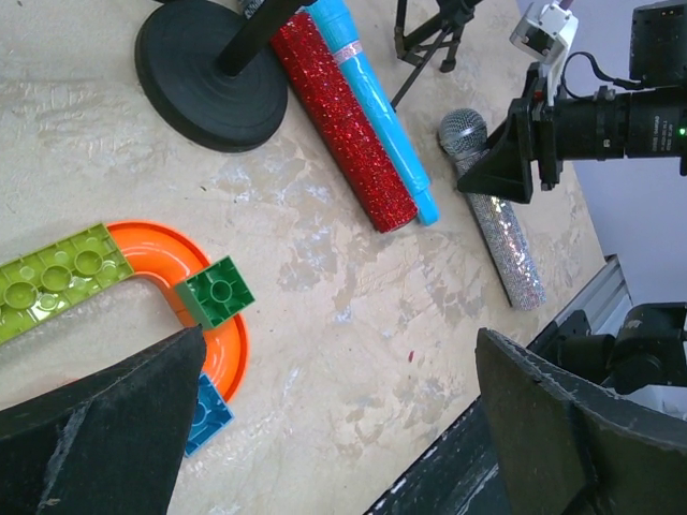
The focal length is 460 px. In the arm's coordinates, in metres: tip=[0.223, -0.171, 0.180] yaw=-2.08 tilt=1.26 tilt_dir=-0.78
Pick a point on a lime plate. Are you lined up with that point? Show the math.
Lime plate: pixel (10, 299)
Spot straight below the gripper: (163, 369)
Error right in the image ~ -0.081 m
Error up in the image ~ 0.026 m
Image right, in the arm's axes = (cos(yaw), sin(yaw)) = (cos(-2.08), sin(-2.08)) = (-0.487, -0.873)
Image up, in the arm's axes = (-sin(yaw), cos(yaw)) = (0.873, -0.487)
Move = error right * image right + error up * image up = -0.081 * (-0.487, -0.873) + 0.026 * (0.873, -0.487) = (0.062, 0.058) m
Goal = tip + move = (0.223, -0.171) + (0.062, 0.058) = (0.285, -0.113) m
Length of the move = sqrt(0.062**2 + 0.058**2) = 0.085 m
Lined up (within 0.02 m)? 0.085 >= 0.02, so no
